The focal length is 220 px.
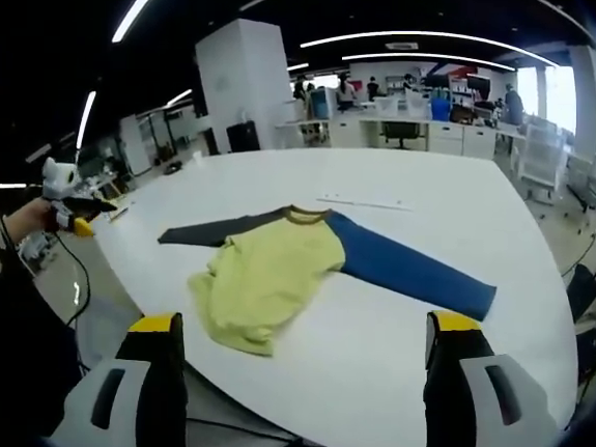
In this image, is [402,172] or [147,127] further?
[147,127]

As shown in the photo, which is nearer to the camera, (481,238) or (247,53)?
(481,238)

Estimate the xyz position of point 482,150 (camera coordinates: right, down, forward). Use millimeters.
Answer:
(1932, -756, 1604)

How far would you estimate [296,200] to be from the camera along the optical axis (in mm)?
718

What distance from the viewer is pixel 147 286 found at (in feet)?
1.53

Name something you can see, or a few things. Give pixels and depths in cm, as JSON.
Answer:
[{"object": "table", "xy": [433, 229], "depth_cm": 46.1}]

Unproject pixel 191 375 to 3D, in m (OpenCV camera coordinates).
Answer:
(-0.178, 0.253, 0.267)

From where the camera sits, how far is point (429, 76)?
13.385 feet

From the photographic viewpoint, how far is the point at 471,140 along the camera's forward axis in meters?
1.63

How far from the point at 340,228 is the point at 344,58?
675.0 cm

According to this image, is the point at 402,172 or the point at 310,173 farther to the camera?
the point at 310,173

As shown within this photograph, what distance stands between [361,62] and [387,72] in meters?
0.84

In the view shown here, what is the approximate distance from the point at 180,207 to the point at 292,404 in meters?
0.88

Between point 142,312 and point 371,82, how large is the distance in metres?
7.16

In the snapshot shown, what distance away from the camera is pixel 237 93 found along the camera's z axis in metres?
2.68

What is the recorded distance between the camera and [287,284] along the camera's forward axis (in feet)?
1.34

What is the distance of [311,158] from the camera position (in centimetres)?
109.8

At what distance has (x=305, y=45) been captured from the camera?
13.053 ft
